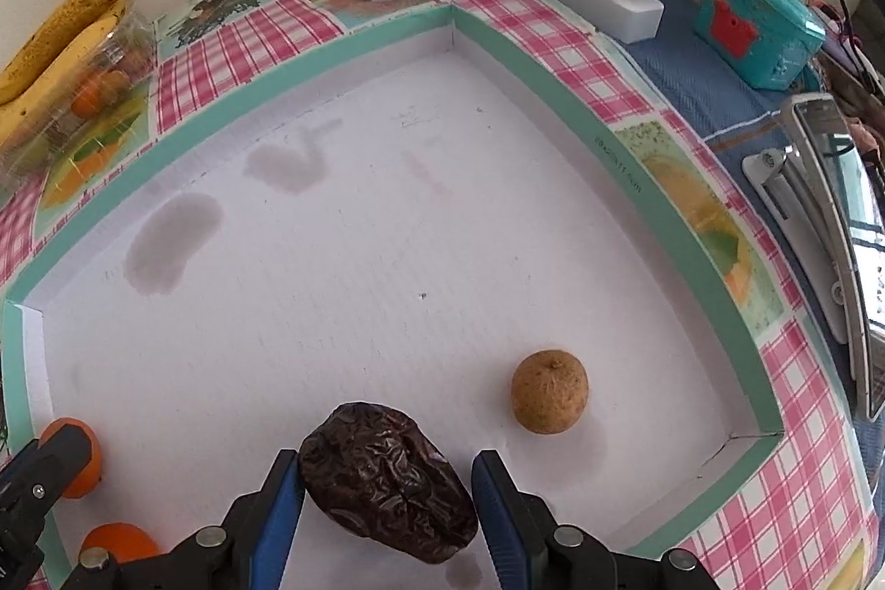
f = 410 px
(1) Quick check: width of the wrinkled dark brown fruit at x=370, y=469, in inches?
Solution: Looks like 1.3 inches.
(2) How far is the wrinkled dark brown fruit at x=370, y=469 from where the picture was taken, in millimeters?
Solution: 101 millimeters from the camera.
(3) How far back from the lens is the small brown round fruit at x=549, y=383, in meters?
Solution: Estimated at 0.110 meters.
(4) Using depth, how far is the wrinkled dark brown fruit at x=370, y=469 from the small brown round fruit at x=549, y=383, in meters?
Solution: I get 0.056 meters.
